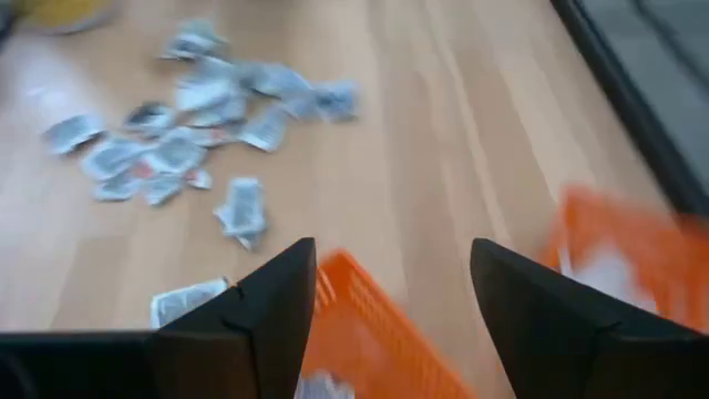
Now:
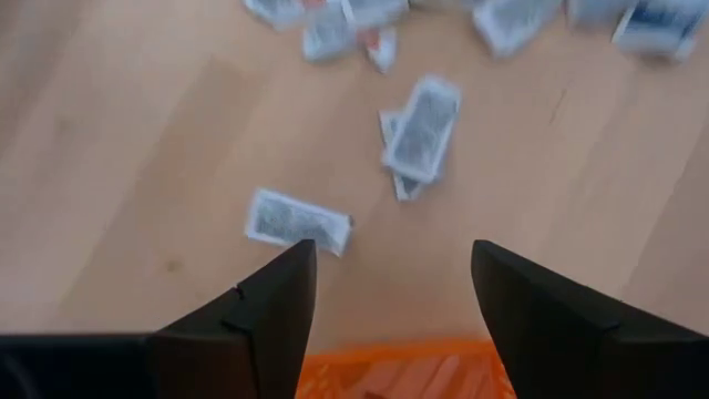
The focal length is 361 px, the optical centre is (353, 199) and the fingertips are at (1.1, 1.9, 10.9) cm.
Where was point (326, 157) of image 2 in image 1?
[190, 252]
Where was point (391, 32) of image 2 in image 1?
[202, 167]
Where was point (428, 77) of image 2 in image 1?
[235, 179]
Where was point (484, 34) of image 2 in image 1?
[257, 145]
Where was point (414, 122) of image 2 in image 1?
[237, 204]
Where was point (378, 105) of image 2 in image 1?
[210, 208]
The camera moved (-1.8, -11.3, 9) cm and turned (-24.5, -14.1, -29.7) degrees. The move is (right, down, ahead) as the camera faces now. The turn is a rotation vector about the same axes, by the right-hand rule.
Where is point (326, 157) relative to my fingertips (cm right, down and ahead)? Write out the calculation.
Same point in image 1: (190, 252)
Lens distortion: small
With the camera's turn undone = (190, 252) rotated by (24.5, 14.1, 29.7) degrees = (313, 36)
Disparity in y = 36 - 157 = -121 px
Pixels from centre = 36 - 199 = -163 px
Depth = (focal length × move down - pixels from centre × move ahead) / disparity = (361 × (-11.3) - (-163) × 9) / (-121) = (-4079.3 - (-1467)) / (-121) = -2612.3 / (-121) = 21.6 cm
Right of the camera = (x - centre x) × depth / focal length = (326 - 353) × 21.6 / 361 = -1.6 cm
Down from the camera = (y - centre y) × depth / focal length = (157 - 199) × 21.6 / 361 = -2.5 cm
From the fingertips = (right, down, depth) - fingertips = (-1.6, -2.5, 21.6) - (1.1, 1.9, 10.9) = (-2.7, -4.4, 10.7) cm
Is that point where the fingertips would close? no
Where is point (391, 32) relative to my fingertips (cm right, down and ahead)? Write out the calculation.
Same point in image 1: (202, 167)
Lens distortion: small
With the camera's turn undone = (202, 167) rotated by (24.5, 14.1, 29.7) degrees = (360, -52)
Disparity in y = -52 - 32 = -84 px
Pixels from centre = -52 - 199 = -251 px
Depth = (focal length × move down - pixels from centre × move ahead) / disparity = (361 × (-11.3) - (-251) × 9) / (-84) = (-4079.3 - (-2259)) / (-84) = -1820.3 / (-84) = 21.7 cm
Right of the camera = (x - centre x) × depth / focal length = (391 - 353) × 21.7 / 361 = 2.3 cm
Down from the camera = (y - centre y) × depth / focal length = (32 - 199) × 21.7 / 361 = -10.0 cm
From the fingertips = (right, down, depth) - fingertips = (2.3, -10.0, 21.7) - (1.1, 1.9, 10.9) = (1.2, -11.9, 10.8) cm
Is that point where the fingertips would close? no
